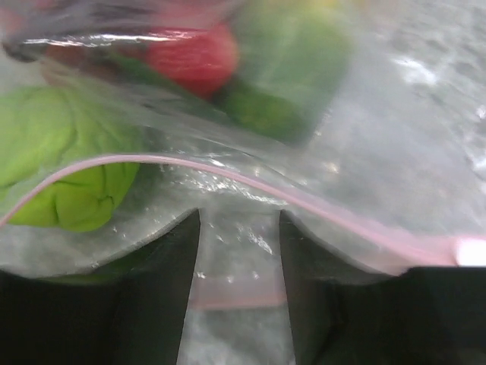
Looking through the camera, the green cabbage-like ball is about 12cm away.
The round red plastic fruit at [198, 58] sits 15cm from the camera.
To line the gripper up with the round red plastic fruit at [198, 58], it needs to move 2cm left.
With respect to the gripper tips, the lateral displacement of the green cabbage-like ball is 8cm left.
